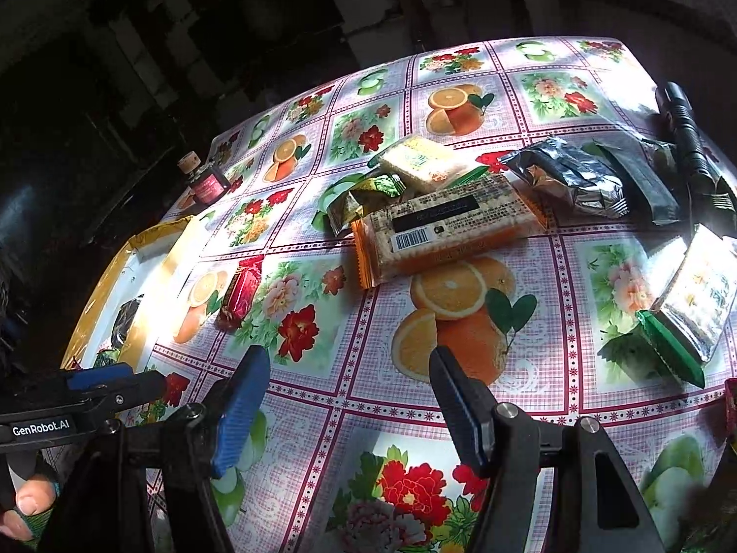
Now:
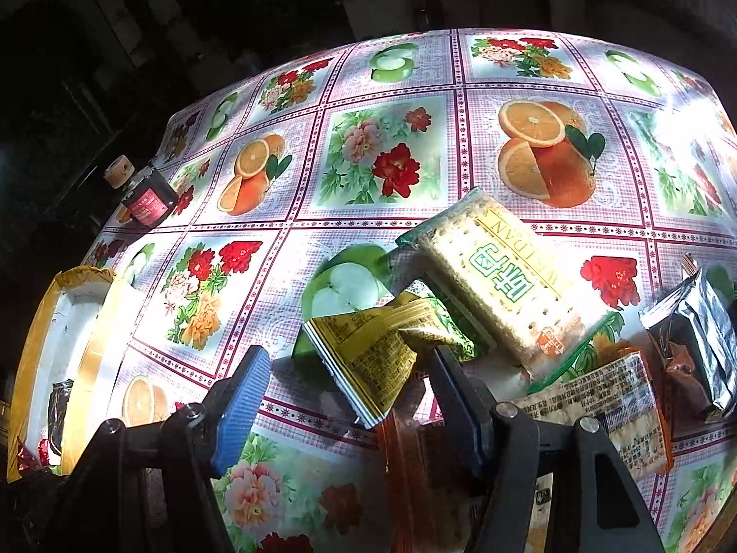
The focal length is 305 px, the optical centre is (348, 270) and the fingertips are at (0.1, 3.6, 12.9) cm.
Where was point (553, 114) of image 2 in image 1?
[462, 90]
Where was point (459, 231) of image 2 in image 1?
[395, 150]
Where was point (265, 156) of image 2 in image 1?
[293, 148]
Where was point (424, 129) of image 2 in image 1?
[386, 115]
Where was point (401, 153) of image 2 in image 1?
[374, 130]
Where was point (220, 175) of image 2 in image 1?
[263, 164]
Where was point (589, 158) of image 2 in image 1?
[481, 107]
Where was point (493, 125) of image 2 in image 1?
[424, 105]
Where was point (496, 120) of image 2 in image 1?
[426, 102]
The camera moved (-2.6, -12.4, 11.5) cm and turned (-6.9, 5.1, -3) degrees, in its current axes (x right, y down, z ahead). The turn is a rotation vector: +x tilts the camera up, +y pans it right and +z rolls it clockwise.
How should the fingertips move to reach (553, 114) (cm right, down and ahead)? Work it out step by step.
In image 1: (462, 90)
Lens distortion: too large to triangulate
Depth ≈ 15.6 cm
Right of the camera ≈ 14.3 cm
Down from the camera ≈ -10.9 cm
Offset = (right, down, depth) − fingertips = (14.3, -10.9, 15.6) − (0.1, 3.6, 12.9) = (14.2, -14.5, 2.7) cm
Between the fingers? no
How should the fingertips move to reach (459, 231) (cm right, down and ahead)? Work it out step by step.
In image 1: (395, 150)
Lens distortion: too large to triangulate
Depth ≈ 14.1 cm
Right of the camera ≈ 5.4 cm
Down from the camera ≈ -1.9 cm
Offset = (right, down, depth) − fingertips = (5.4, -1.9, 14.1) − (0.1, 3.6, 12.9) = (5.3, -5.5, 1.2) cm
Between the fingers? no
